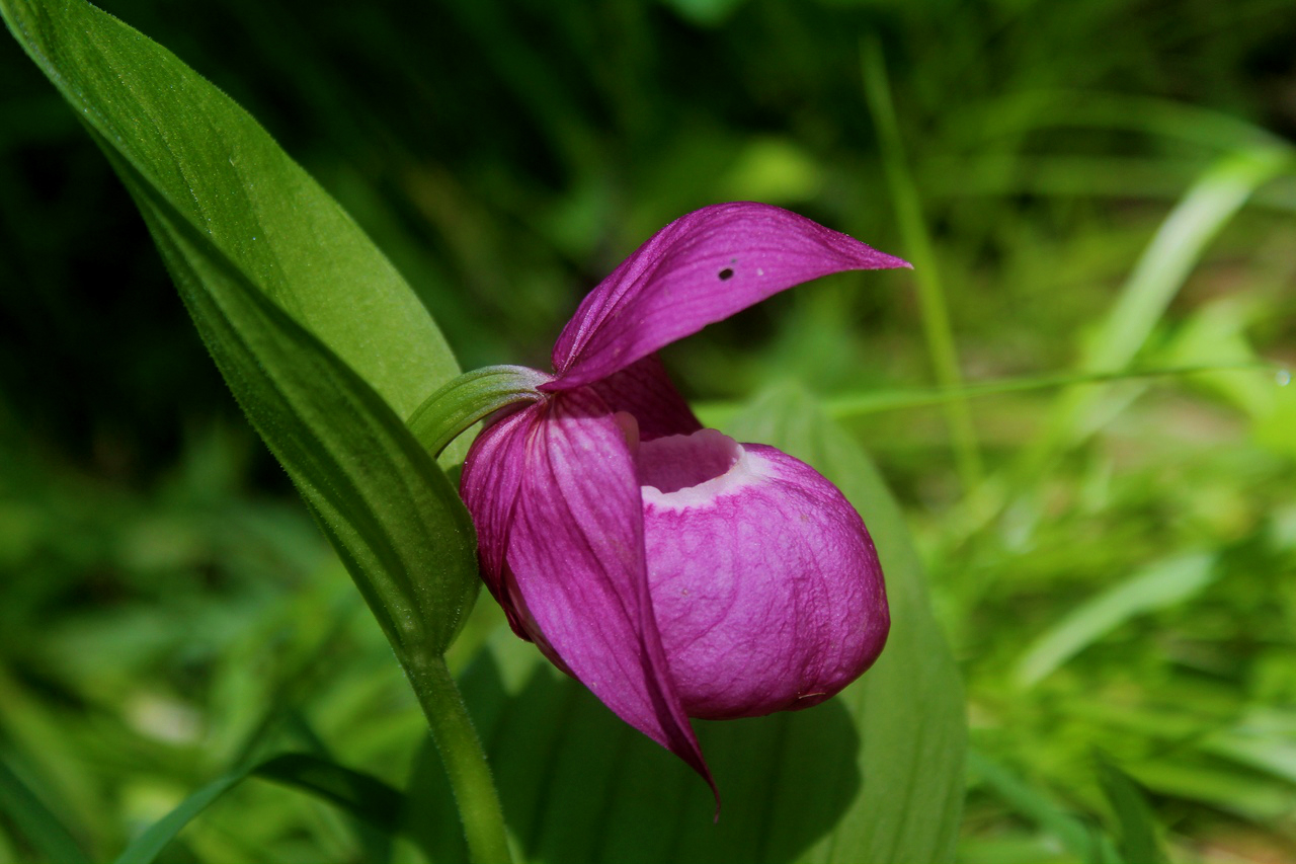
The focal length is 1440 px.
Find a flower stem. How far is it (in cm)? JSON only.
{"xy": [462, 759], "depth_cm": 15.8}
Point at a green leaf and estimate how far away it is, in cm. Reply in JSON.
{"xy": [755, 765], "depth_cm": 18.7}
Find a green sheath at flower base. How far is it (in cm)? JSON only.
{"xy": [472, 402], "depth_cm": 15.0}
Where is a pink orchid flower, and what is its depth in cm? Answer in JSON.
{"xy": [674, 503], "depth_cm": 14.5}
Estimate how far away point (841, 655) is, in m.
0.144
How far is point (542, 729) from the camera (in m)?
0.192
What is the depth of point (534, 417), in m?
0.149
